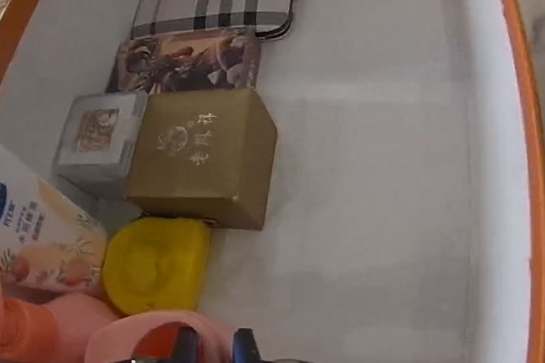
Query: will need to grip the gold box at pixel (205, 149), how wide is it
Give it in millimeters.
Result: around 66 millimeters
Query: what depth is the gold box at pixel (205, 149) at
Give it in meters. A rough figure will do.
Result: around 0.21 meters
